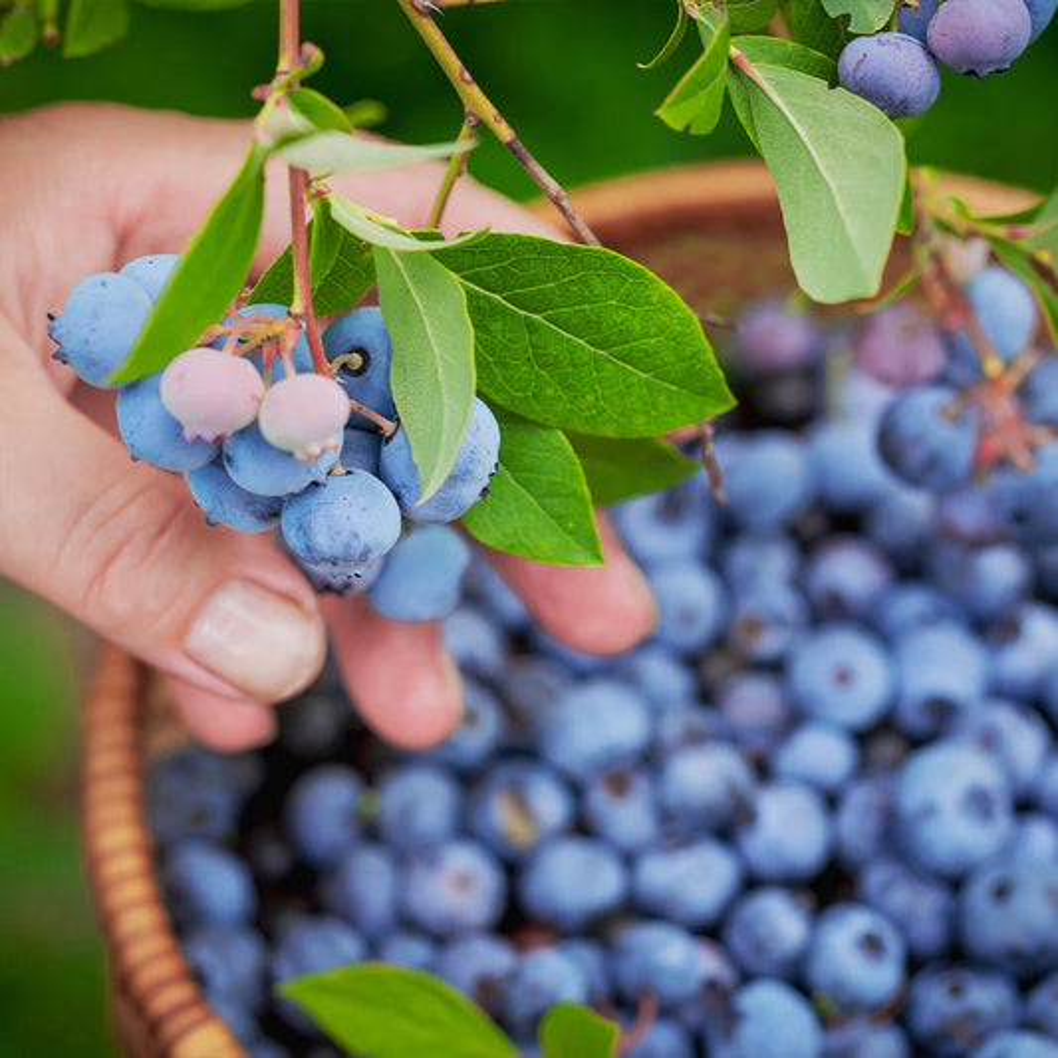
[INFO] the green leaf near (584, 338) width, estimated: 3 centimetres
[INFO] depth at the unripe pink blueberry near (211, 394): 26 centimetres
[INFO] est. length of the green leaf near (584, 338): 5 centimetres
